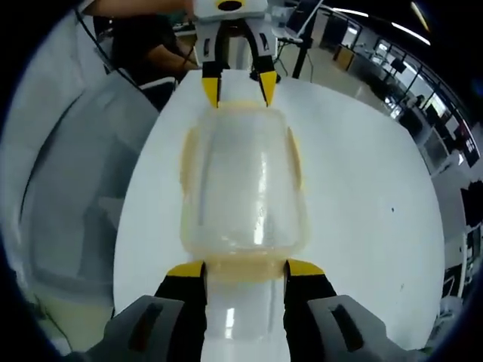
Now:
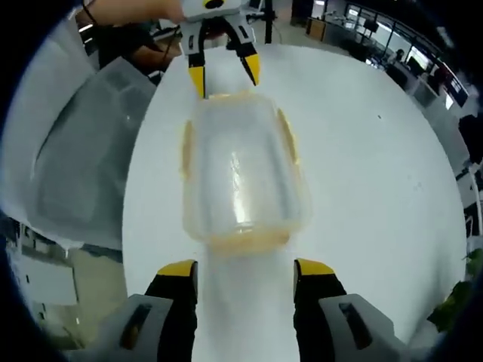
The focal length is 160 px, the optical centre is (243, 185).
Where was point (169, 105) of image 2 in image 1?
[167, 157]
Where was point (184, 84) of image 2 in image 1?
[191, 123]
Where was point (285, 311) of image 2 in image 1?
out of view
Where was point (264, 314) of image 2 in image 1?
out of view
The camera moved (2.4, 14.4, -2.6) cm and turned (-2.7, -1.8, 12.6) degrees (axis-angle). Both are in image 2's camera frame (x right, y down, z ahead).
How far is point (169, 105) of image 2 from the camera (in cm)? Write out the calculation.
Match in image 1: (167, 157)
Lens distortion: too large to triangulate
Depth by eye ≈ 29.8 cm
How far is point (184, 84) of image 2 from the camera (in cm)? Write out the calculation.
Match in image 1: (191, 123)
Lens distortion: too large to triangulate
Depth by eye ≈ 33.6 cm
